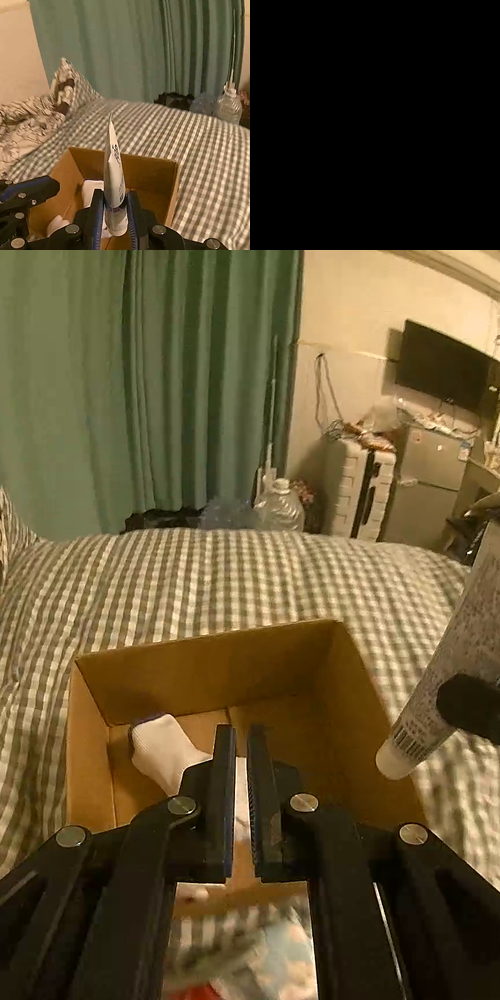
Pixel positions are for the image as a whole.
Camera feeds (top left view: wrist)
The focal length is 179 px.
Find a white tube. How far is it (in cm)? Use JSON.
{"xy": [115, 183], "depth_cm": 10.7}
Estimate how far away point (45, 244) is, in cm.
7.0
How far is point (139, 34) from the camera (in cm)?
132.6
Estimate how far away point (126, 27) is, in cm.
115.4
